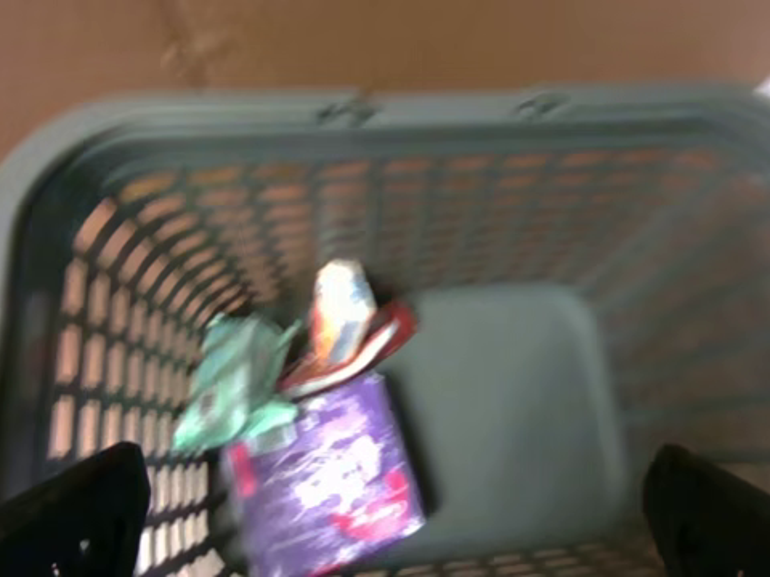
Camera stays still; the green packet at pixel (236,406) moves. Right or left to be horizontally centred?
right
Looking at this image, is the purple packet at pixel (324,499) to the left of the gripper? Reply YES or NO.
YES
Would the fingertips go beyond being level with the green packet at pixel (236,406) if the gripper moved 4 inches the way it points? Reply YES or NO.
NO
